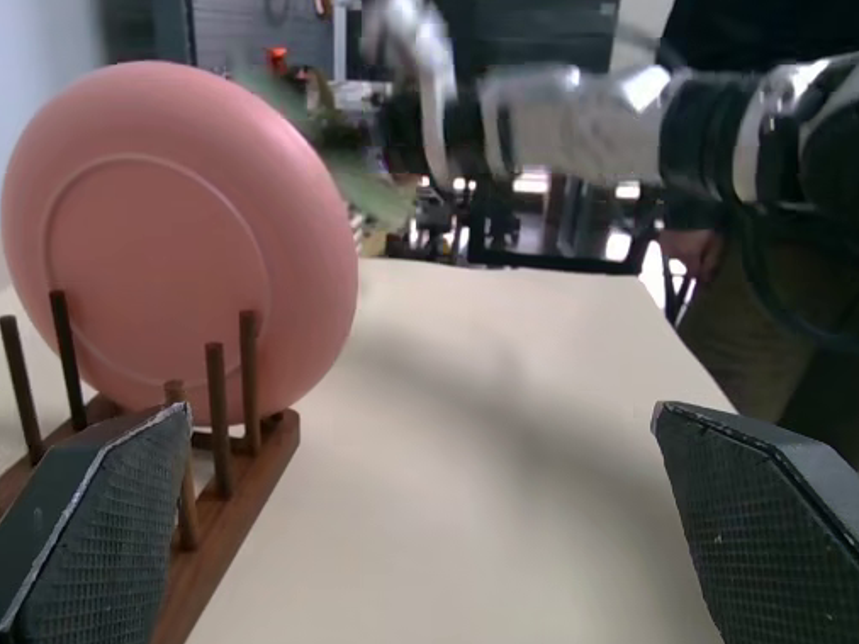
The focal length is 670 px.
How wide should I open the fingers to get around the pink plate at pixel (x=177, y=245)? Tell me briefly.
Probably around 188 millimeters.

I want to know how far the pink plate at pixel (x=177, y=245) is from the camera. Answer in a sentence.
I'd estimate 315 millimeters.

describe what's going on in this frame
A plate stands upright in a wooden peg rack on a pale tabletop, with the two dark textured gripper fingers at the lower corners. A blurry black and white robot arm reaches in from the right above the table. The background is a cluttered workspace, and someone is partly visible at the right edge.

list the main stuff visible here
plate, wooden rack, table, robot arm, gripper fingers, part of a person

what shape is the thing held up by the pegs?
round, like a disc

